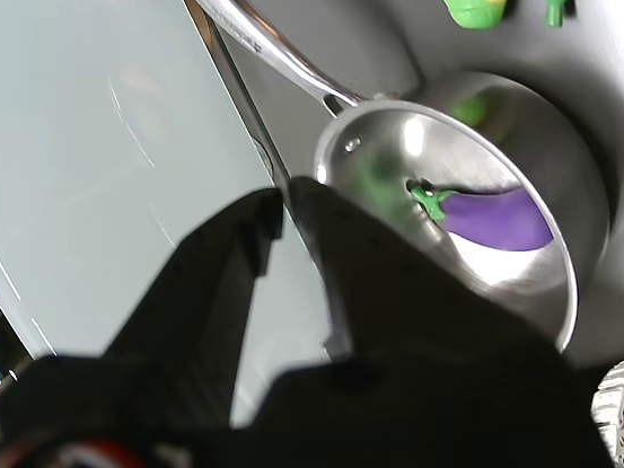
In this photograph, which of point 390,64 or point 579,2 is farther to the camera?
point 390,64

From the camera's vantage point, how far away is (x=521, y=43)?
0.274 metres

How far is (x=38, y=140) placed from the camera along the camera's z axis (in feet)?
1.559

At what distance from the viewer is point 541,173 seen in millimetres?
229

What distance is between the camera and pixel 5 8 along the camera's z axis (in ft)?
1.386

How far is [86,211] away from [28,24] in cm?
24.5

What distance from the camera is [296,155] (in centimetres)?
55.9

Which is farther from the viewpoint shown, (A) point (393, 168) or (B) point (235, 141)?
(B) point (235, 141)

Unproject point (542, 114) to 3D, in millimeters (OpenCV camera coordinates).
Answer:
(140, -73, 262)

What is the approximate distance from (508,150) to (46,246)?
48.0cm

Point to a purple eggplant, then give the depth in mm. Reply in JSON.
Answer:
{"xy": [491, 218], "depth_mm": 338}

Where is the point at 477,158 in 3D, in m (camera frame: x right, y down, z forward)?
(0.128, -0.059, 0.358)

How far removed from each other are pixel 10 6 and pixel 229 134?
0.339 metres

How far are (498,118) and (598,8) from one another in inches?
3.94

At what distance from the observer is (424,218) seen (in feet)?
1.364

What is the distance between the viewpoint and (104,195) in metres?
0.518

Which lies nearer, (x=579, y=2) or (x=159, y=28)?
(x=579, y=2)

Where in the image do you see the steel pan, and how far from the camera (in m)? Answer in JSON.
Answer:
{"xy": [581, 195], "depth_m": 0.245}

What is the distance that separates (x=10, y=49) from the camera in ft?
1.442
